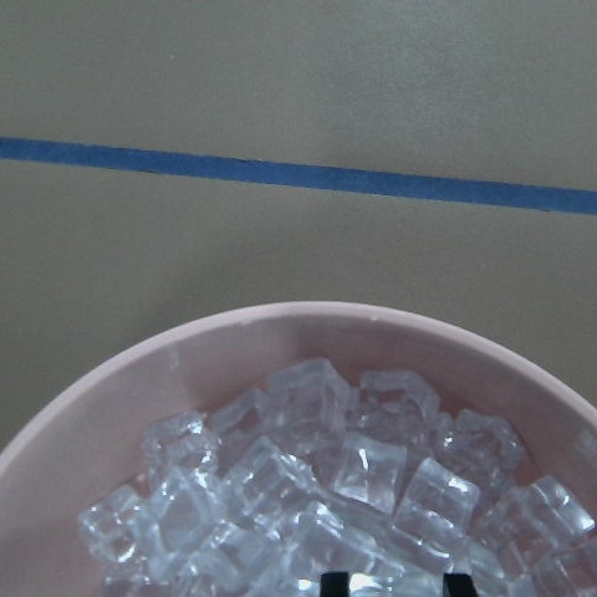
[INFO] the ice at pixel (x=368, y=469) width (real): 20 mm
